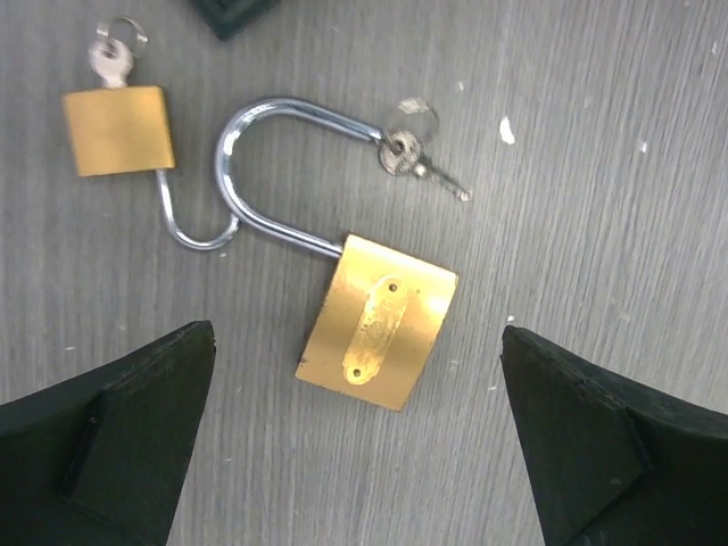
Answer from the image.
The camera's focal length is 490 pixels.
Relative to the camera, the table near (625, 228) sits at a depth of 22.2 cm.
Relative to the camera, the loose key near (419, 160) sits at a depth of 20.8 cm.
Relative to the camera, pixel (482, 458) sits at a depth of 24.0 cm.
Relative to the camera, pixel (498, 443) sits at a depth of 23.9 cm.
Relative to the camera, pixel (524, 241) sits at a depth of 21.9 cm.
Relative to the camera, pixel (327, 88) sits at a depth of 20.0 cm.
